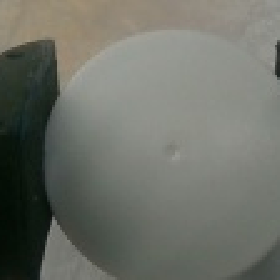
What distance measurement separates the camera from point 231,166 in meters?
0.074

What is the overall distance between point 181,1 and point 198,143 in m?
0.114

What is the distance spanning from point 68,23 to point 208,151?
0.122 metres

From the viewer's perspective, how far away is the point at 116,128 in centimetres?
7.6

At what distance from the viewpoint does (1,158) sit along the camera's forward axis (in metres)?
0.068

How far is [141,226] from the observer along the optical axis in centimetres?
7.5

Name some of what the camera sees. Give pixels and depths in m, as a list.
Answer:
- white ball [176, 158]: 0.075 m

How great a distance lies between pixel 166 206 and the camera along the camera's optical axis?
0.074 metres

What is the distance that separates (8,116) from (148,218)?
23mm

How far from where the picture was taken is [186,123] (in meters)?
0.075

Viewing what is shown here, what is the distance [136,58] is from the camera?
8.0 cm

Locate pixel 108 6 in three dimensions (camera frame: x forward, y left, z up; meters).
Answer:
(0.184, 0.011, 0.046)

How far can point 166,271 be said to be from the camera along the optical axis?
0.076m

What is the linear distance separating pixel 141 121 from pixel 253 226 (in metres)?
0.021

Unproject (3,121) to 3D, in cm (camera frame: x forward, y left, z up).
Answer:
(7.0, 1.8, 0.2)
